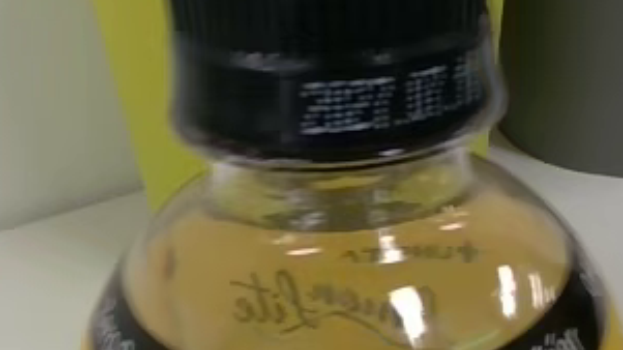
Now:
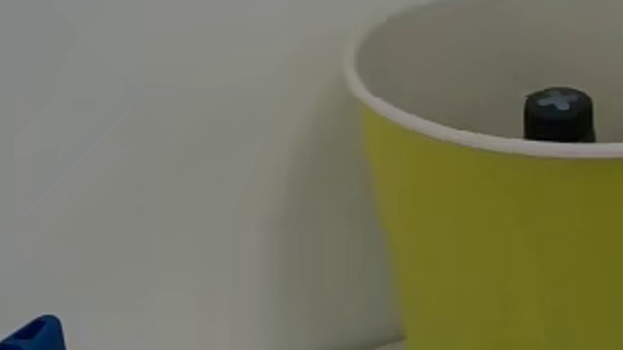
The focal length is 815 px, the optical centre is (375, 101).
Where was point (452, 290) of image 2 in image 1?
out of view
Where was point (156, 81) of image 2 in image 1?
out of view
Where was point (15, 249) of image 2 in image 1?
out of view
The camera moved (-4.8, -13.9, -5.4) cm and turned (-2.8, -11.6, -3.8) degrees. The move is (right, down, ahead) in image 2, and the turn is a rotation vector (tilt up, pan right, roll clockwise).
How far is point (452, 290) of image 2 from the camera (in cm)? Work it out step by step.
Match in image 1: out of view, so can't triangulate
Depth by eye: about 35.1 cm
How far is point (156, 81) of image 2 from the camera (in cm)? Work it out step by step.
Match in image 1: out of view, so can't triangulate
Depth by eye: about 41.9 cm
